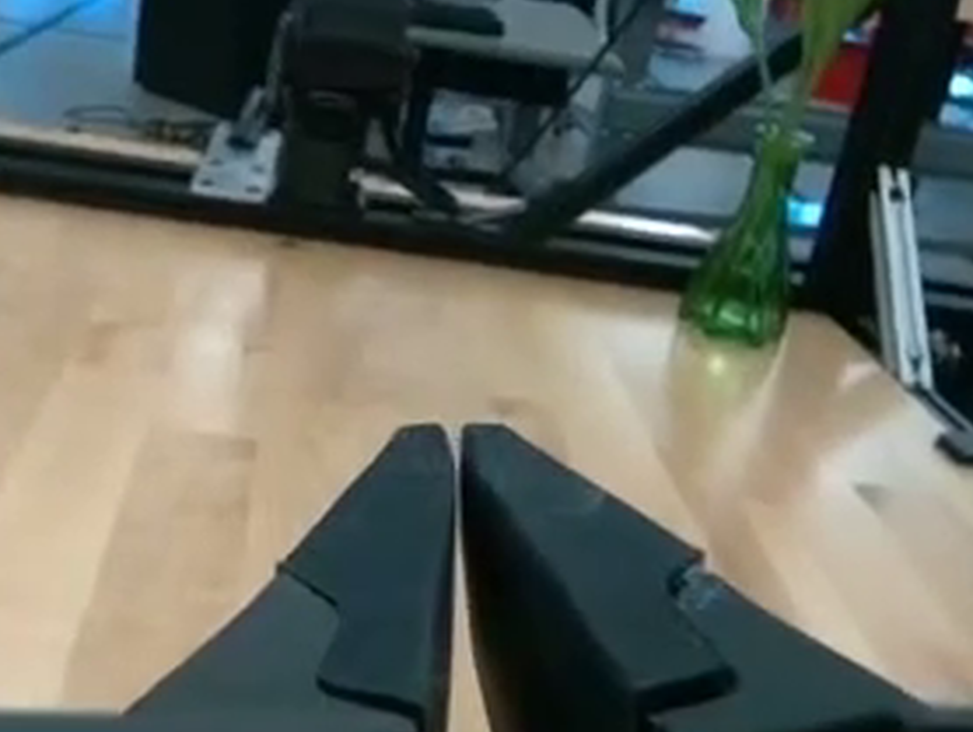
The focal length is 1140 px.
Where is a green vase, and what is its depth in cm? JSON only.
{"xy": [743, 281], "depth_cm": 70.5}
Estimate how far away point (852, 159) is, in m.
0.761
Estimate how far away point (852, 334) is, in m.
0.759
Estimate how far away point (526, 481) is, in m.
0.092
